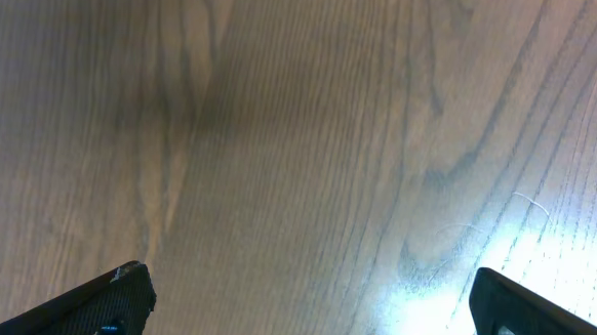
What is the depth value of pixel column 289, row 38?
26.0 centimeters
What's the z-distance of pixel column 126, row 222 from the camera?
27.6 centimeters
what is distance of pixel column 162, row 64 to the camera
27.1 centimeters
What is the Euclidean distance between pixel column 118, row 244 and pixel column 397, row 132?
24.3 centimeters
